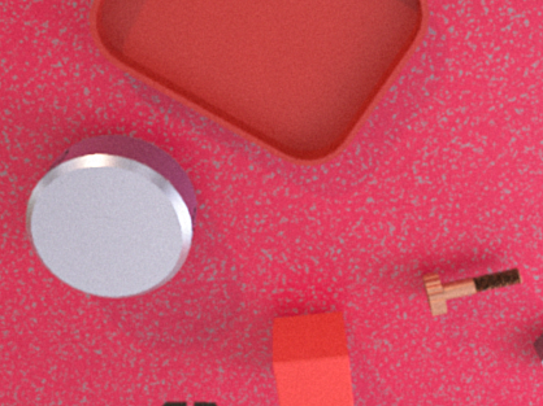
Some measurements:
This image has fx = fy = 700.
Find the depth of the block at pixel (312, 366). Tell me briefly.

About 39.1 centimetres.

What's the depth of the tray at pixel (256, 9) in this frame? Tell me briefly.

Approximately 33.8 centimetres.

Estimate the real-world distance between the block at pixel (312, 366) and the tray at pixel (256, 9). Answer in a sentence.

It's about 19.5 centimetres.

